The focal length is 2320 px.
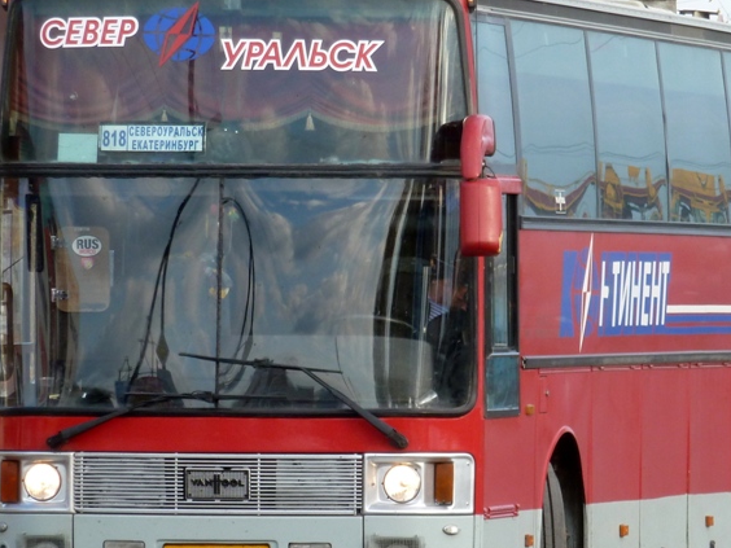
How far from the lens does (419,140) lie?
10956mm

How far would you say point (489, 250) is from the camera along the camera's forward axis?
34.4 ft

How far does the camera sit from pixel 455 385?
10841mm

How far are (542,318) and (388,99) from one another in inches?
63.9

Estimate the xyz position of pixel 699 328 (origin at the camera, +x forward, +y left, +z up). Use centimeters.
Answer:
(1401, -202, -33)

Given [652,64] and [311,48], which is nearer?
[311,48]

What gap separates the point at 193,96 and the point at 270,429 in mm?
1642

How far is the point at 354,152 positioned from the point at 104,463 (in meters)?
1.88

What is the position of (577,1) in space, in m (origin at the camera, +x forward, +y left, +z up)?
(12.96, -1.18, 1.52)

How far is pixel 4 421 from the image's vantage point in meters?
11.0

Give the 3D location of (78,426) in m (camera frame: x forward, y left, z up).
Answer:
(10.79, 1.34, -0.71)

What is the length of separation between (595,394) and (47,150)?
3.42 metres

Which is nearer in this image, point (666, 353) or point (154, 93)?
point (154, 93)

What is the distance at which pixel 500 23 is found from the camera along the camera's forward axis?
11856 mm

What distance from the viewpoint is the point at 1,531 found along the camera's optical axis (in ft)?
36.0

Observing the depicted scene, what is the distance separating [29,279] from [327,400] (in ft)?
5.08

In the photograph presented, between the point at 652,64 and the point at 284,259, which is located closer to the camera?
the point at 284,259

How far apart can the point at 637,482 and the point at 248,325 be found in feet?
10.9

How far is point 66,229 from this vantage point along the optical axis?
1100 centimetres

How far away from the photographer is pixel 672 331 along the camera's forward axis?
13.6 meters

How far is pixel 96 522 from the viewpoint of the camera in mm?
10841
